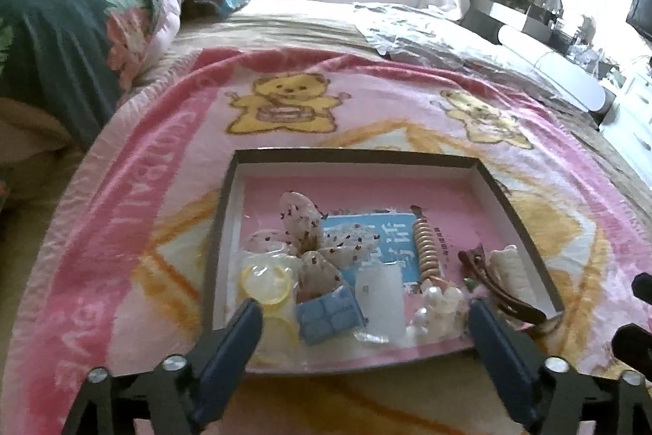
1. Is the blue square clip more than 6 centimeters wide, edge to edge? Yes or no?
No
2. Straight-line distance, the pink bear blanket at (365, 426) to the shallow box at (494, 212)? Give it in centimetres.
The direct distance between the pink bear blanket and the shallow box works out to 27.5 centimeters.
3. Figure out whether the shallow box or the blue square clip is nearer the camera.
Between the shallow box and the blue square clip, the nearer to the camera turns out to be the blue square clip.
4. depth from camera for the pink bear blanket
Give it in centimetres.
The z-distance from the camera to the pink bear blanket is 17.7 centimeters.
